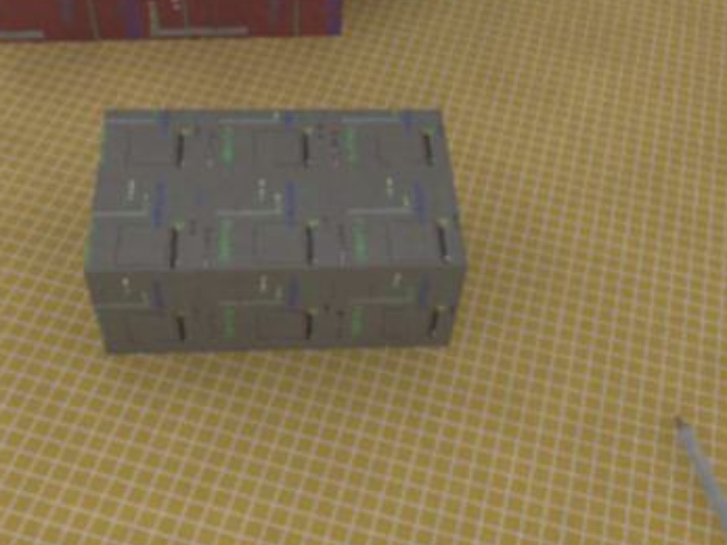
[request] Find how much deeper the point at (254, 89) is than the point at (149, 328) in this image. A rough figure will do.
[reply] 0.14 metres
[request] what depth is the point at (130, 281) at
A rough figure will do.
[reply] 0.42 metres
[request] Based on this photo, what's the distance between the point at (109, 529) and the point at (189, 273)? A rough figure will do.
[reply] 0.11 metres
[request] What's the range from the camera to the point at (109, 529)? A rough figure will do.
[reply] 0.42 metres
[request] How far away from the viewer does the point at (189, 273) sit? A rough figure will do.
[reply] 0.42 metres
